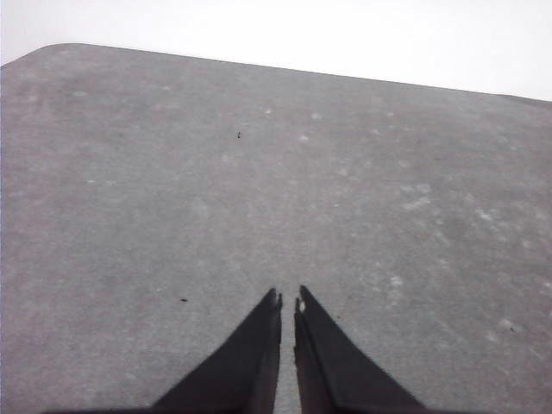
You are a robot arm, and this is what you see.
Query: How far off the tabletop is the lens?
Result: ~20.5 centimetres.
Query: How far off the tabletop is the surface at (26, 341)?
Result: ~0.0 centimetres.
